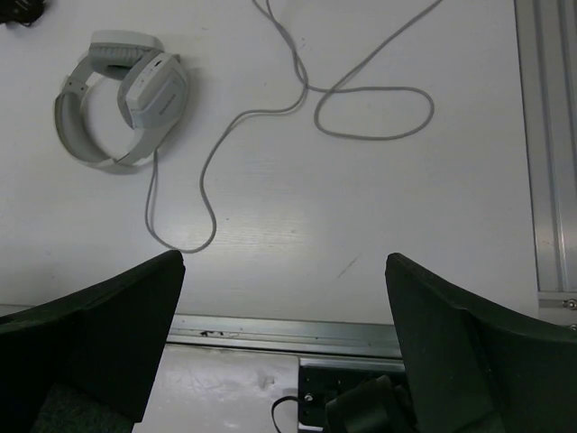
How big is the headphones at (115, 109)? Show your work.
True size ≈ 21.9 cm
Edges: (83, 163), (158, 40)
Apparent size = √((158 − 83)² + (163 − 40)²) = 144 px
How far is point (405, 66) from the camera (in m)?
0.495
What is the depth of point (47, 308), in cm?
8.7
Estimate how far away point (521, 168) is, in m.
0.446
